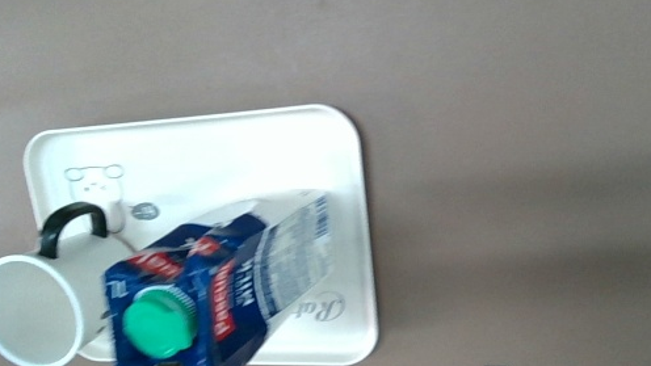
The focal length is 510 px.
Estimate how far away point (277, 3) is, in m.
0.391
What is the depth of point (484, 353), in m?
0.418
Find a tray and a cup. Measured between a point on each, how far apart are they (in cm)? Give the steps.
Tray: pixel (156, 173), depth ≈ 44.0 cm
Cup: pixel (41, 301), depth ≈ 44.0 cm
Offset across the image ≈ 15.1 cm
Depth offset = 44.0 - 44.0 = 0.0 cm
Total distance = √(offset across the image² + depth offset²) = √(15.1² + 0.0²) = 15.1 cm
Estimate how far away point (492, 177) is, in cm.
38.8
